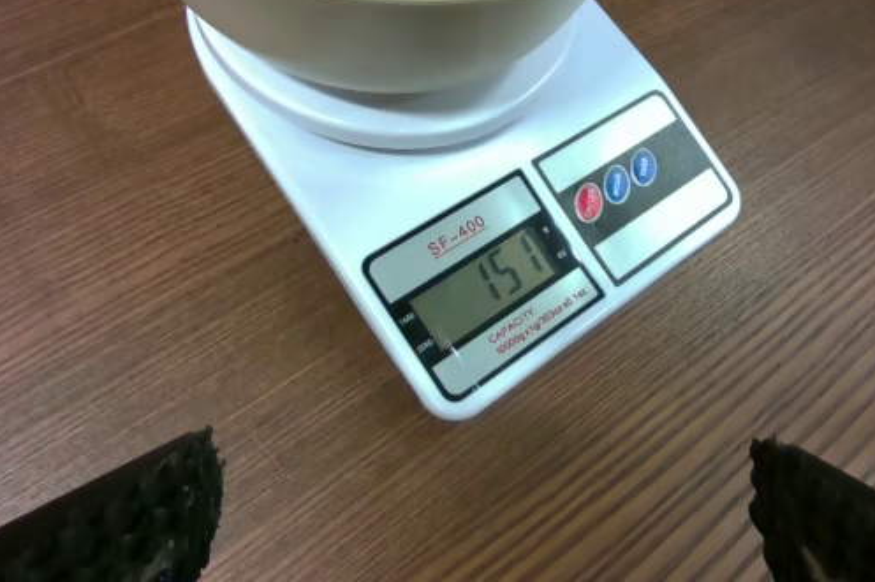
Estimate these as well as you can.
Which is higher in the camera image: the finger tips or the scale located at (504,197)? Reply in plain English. In the camera image, the scale located at (504,197) appears higher than the finger tips.
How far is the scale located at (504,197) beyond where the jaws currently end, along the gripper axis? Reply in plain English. That'd be 12.4 cm.
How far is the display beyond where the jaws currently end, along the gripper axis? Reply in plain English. That'd be 10.8 cm.
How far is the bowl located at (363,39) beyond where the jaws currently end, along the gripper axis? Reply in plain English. That'd be 7.6 cm.
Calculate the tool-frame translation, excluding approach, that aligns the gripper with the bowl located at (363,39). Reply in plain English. The in-plane displacement from the gripper axis to the bowl located at (363,39) amounts to 3.2 cm left and 6.1 cm up.
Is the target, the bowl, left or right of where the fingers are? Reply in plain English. Should be left.
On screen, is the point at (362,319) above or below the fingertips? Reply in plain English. The point at (362,319) appears above the fingertips in the 2D image.
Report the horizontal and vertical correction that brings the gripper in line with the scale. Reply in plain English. Move 0.2 cm right and 0.4 cm up to align with the scale.
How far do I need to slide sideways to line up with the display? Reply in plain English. 0.3 cm right or so.
